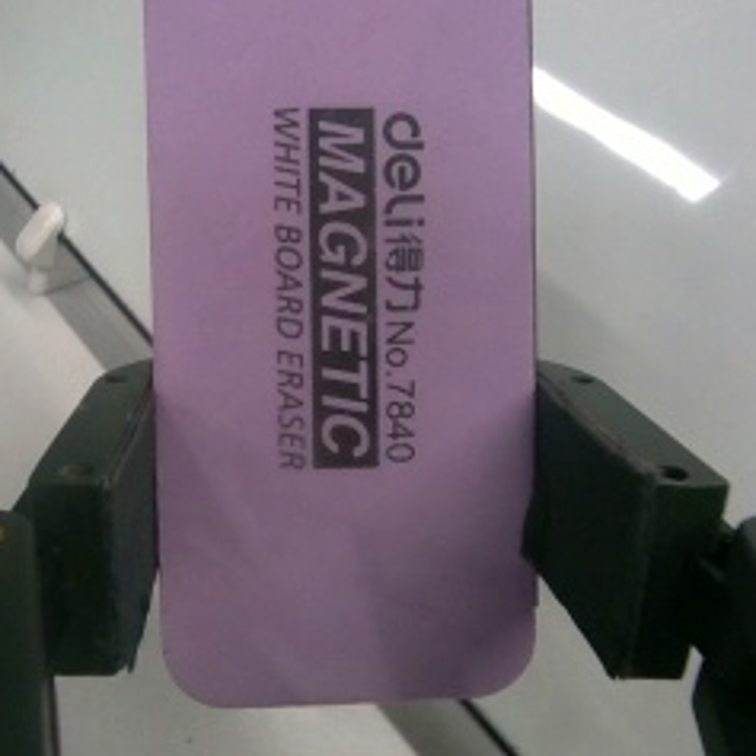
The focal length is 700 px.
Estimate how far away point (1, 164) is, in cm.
26.7
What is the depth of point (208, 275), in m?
0.088
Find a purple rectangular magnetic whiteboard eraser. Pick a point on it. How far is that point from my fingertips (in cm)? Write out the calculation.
Where the fingertips would meet: pixel (334, 413), depth ≈ 11.2 cm
Purple rectangular magnetic whiteboard eraser: pixel (342, 180), depth ≈ 8.6 cm
Forward = object depth − fingertip depth = 8.6 − 11.2 = -2.6 cm
Right of the fingertips ≈ -0.1 cm
Down from the fingertips ≈ -3.0 cm
Straight-line distance = √(forward² + right² + down²) = √((-2.6)² + (-0.1)² + (-3.0)²) = 4.0 cm
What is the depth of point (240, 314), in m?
0.089
